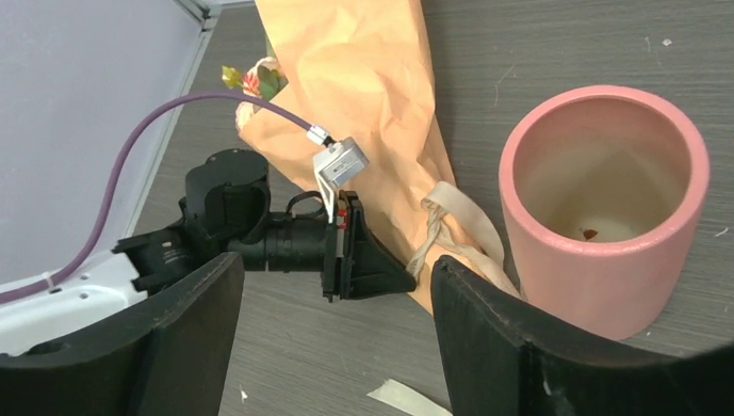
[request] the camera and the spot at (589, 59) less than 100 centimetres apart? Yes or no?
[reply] yes
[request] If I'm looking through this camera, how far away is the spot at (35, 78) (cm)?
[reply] 67 centimetres
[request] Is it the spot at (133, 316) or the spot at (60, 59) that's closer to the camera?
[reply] the spot at (133, 316)
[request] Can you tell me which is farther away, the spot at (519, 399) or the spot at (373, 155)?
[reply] the spot at (373, 155)
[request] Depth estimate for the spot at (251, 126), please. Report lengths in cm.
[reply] 57 centimetres
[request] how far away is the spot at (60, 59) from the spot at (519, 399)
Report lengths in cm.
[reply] 85 centimetres
